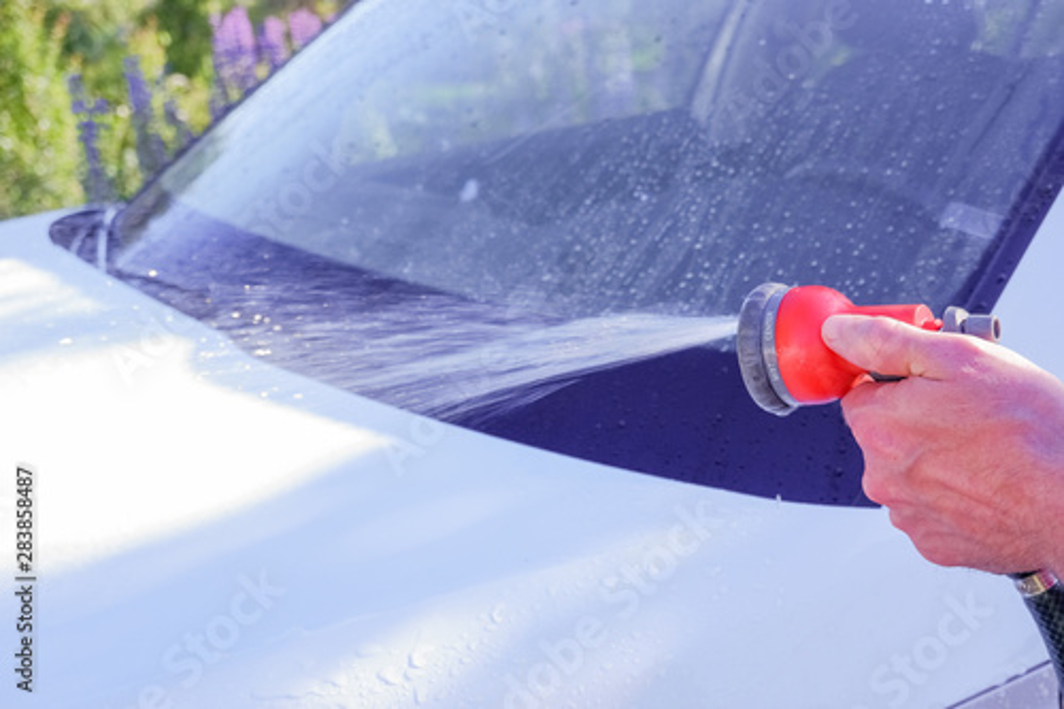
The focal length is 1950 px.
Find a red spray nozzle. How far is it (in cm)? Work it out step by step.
Pixel: (803, 350)
Edges: (739, 356), (994, 318)
Span in pixels = sqrt((994 - 739)^2 + (356 - 318)^2) = 258 px
Physical span ≈ 14.8 cm
Depth = focal length * physical span / span in pixels = 1950 * 14.8 / 258 = 111.9 cm
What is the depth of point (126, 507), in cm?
127.5
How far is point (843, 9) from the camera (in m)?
1.541
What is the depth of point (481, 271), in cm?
154.4
